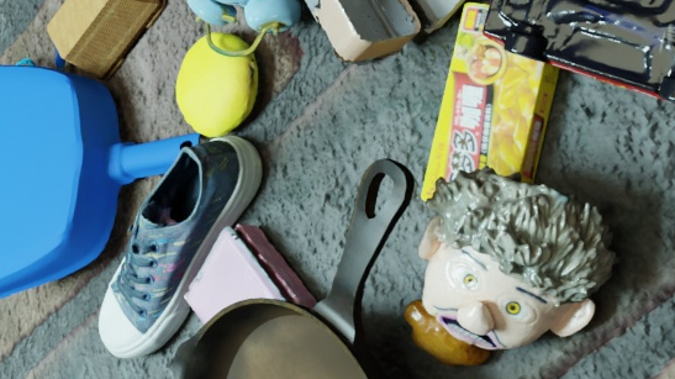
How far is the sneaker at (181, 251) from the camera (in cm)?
99.8
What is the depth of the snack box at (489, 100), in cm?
82.2
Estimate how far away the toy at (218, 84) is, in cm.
100.9
